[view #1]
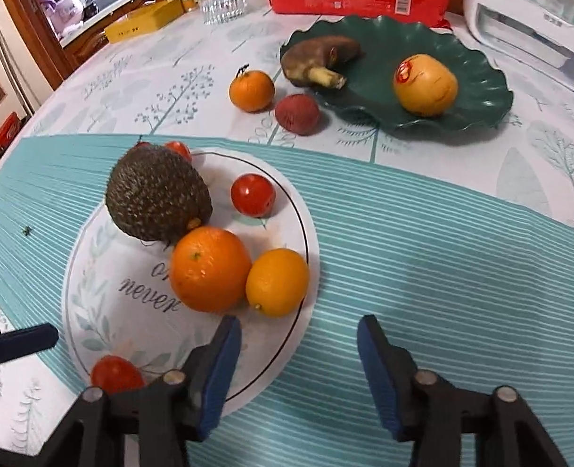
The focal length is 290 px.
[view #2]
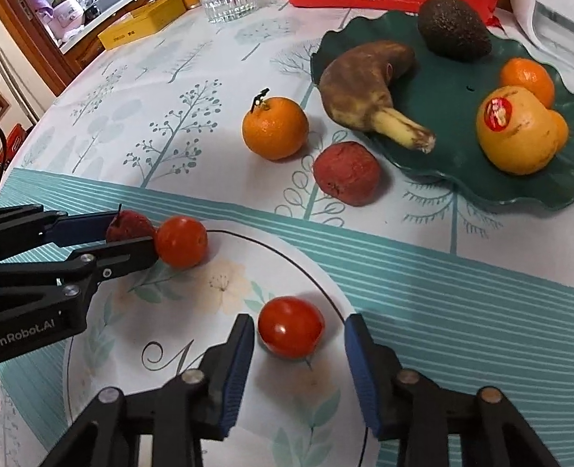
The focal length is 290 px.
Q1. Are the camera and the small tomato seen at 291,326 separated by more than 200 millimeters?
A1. no

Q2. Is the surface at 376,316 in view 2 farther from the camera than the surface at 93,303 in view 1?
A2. no

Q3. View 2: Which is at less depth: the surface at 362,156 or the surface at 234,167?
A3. the surface at 362,156

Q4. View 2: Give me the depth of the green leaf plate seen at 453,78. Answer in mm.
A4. approximately 181 millimeters

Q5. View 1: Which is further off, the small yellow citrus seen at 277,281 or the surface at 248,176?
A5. the surface at 248,176

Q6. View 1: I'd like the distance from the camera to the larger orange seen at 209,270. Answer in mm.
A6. approximately 137 millimeters

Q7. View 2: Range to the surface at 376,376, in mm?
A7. approximately 75 millimeters

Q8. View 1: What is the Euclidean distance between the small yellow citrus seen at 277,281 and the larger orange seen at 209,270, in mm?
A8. approximately 34 millimeters

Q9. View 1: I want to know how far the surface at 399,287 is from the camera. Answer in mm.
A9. approximately 155 millimeters

